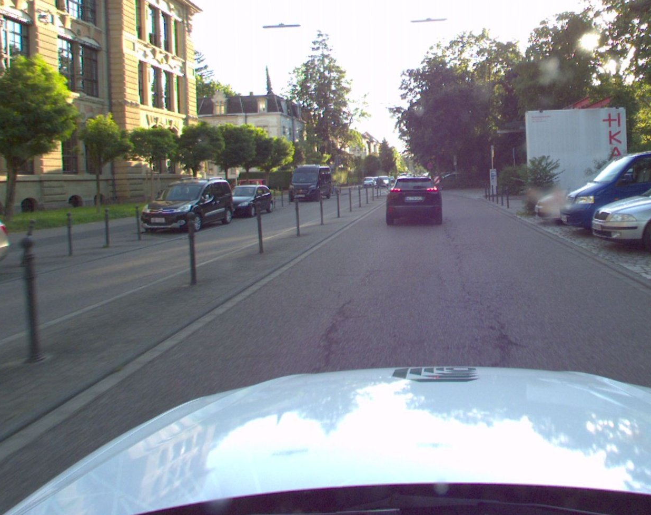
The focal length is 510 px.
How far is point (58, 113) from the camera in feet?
67.7

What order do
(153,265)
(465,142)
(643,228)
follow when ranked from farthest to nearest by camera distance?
(465,142) > (153,265) > (643,228)

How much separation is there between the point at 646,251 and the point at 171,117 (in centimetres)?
3987

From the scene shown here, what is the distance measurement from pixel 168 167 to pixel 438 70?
25784 millimetres

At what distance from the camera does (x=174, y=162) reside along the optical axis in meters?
36.0

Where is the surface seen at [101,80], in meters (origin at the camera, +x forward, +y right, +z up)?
(35.38, -14.15, 11.50)

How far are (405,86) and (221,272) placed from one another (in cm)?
4462

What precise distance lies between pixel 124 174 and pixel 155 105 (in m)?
7.35

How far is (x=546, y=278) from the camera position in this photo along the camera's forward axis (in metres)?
7.10

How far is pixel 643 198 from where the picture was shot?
865cm

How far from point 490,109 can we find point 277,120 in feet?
95.7

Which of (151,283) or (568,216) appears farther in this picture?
(568,216)

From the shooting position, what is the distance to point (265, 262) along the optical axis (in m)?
9.58

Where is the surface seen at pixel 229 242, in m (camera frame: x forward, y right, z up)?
(14.10, -2.32, 0.46)

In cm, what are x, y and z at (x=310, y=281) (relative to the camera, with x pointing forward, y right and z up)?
(778, -14, -31)

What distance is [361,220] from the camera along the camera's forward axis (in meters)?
17.8

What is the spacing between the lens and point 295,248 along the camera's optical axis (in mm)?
11195

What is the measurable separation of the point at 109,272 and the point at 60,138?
554 inches

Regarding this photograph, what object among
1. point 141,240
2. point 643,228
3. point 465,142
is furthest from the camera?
point 465,142

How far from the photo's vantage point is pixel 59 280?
34.0 feet

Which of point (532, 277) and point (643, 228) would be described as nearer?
point (532, 277)

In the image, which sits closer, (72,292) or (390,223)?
(72,292)

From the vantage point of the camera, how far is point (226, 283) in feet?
25.9
